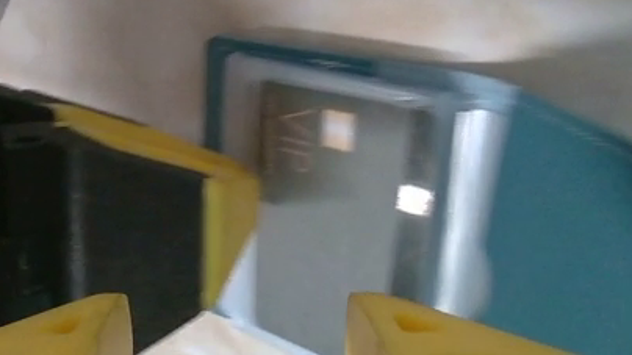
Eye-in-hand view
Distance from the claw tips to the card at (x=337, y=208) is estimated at 3.9 in.
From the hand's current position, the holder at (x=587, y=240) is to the right.
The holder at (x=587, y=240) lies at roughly 6.0 in from the camera.
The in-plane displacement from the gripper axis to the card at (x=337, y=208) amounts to 1.2 in to the right and 1.6 in down.
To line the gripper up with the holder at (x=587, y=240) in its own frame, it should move 3.4 in to the right and 1.1 in down.
